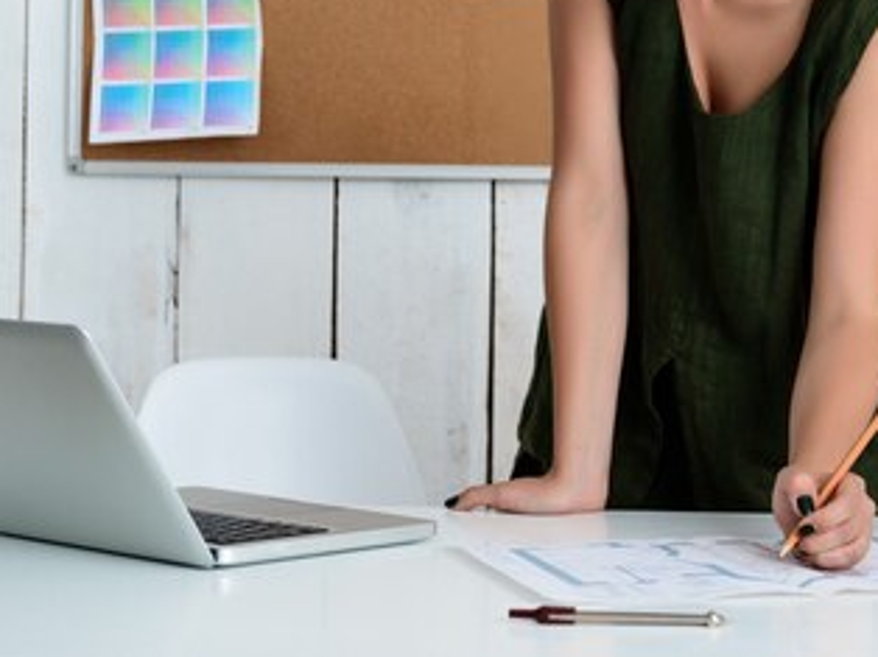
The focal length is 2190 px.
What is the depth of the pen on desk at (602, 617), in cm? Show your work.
Opposite edges: (508, 615), (723, 617)
Physical span ≈ 12.8 cm
Span in pixels = √((723 - 508)² + (617 - 615)²) = 215 px
Distance = focal length × physical span / span in pixels = 2190 × 12.8 / 215 = 130.4 cm
